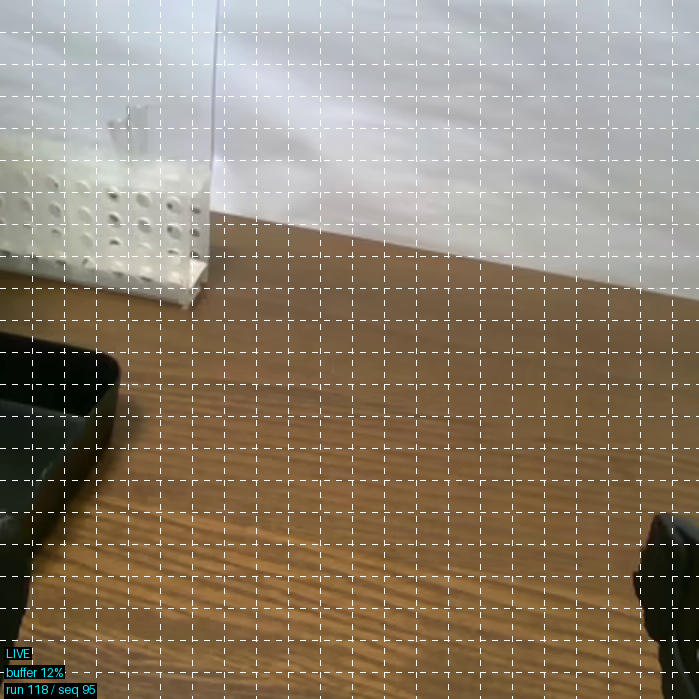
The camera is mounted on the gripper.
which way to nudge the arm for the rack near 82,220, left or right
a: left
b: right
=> a
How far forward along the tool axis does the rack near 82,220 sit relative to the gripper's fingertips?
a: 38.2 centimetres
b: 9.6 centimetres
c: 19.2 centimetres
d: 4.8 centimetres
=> a
